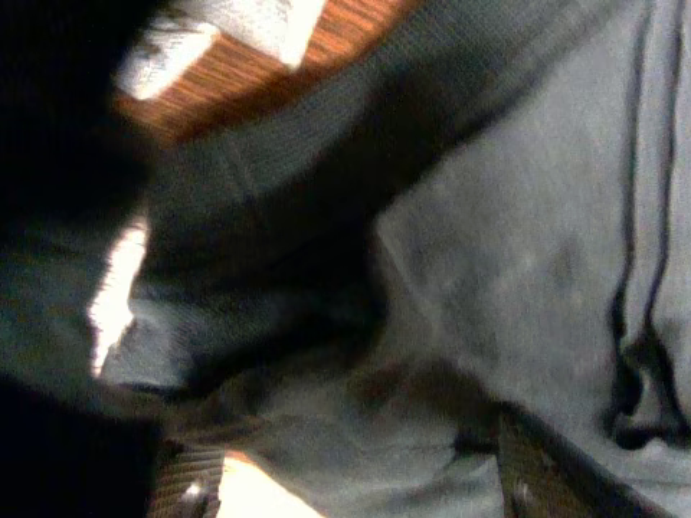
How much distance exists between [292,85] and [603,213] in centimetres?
7.1

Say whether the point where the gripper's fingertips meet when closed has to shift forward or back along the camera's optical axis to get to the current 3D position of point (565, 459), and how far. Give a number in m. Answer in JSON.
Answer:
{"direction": "back", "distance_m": 0.028}

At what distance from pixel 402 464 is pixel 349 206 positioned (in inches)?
2.47

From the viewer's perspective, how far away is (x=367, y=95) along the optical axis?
0.090 meters

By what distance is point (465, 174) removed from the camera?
9.4 cm

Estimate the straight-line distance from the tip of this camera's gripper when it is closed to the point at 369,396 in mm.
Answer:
10

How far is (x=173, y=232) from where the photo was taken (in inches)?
3.79

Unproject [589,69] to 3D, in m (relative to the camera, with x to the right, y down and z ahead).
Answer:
(0.048, -0.037, 0.090)

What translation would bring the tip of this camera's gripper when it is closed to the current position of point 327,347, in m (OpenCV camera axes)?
(-0.007, -0.015, 0.005)

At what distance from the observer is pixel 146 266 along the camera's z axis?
0.099 meters

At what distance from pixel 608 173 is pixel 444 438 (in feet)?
0.230

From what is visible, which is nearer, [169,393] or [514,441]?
[514,441]

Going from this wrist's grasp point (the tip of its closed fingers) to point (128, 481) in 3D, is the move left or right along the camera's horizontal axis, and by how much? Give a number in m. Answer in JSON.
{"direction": "left", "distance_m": 0.032}

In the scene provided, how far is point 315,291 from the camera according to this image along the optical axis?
10.0 cm

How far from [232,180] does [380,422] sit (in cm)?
6.2

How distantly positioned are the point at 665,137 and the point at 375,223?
6.4 cm

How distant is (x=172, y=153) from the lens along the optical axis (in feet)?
0.303

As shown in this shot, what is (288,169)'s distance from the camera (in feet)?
0.305

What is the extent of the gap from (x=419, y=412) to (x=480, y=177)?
0.179 feet

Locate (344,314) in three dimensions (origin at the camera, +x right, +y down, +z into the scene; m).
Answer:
(0.000, 0.012, 0.100)

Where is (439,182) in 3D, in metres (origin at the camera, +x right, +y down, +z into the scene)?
(0.019, -0.016, 0.094)

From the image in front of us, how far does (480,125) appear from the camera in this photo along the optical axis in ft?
0.300

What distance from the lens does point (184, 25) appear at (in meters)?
0.078
